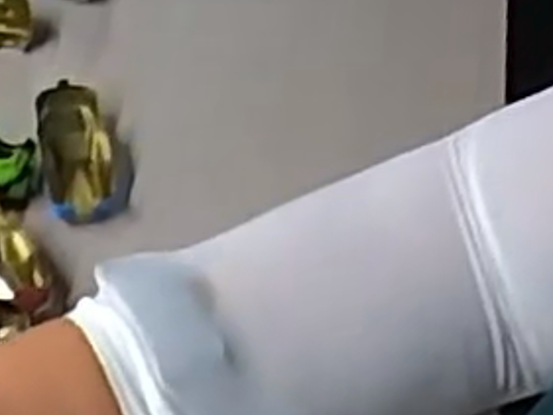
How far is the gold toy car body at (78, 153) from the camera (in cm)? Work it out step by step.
Edges: (67, 80), (92, 224)
True span ≈ 6.1 cm
Apparent span = √((92 - 67)² + (224 - 80)²) = 146 px
Focal length ≈ 1300 px
Distance = focal length · true span / apparent span = 1300 · 6.1 / 146 = 54.3 cm
